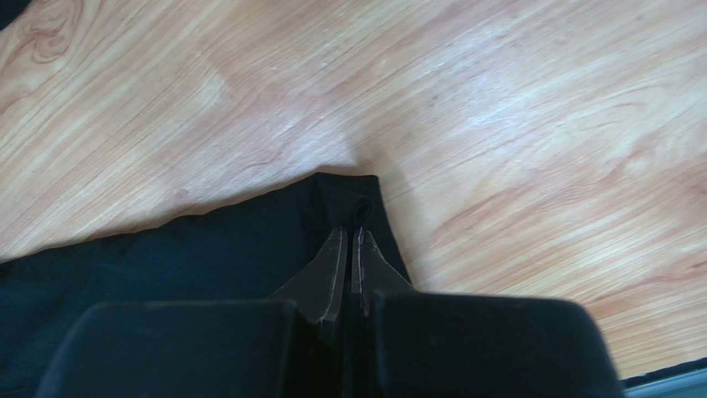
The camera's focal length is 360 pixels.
Say the depth of point (205, 290). Reply in plain English. Answer: It's 231mm away.
what depth is point (58, 249) at
Reply in plain English. Answer: About 236mm.
Work out how far point (266, 221) is from the camera's viewpoint. Reply in plain English. Answer: About 205mm.
What's the camera depth reading for point (400, 135)? Reply in plain English. Answer: About 181mm.
Estimate the camera's range to point (660, 351). Reply in plain English. Answer: It's roughly 222mm from the lens.
Estimate how far from the lens point (336, 308) is. Reply in plain English. Answer: Roughly 73mm.
What's the as-the-crow-flies distance from point (336, 308) to point (660, 351)? Reply in plain English. Answer: I'd say 259mm.
What distance is point (438, 174) from the camera at? Reply in plain English. Answer: Maybe 187mm.
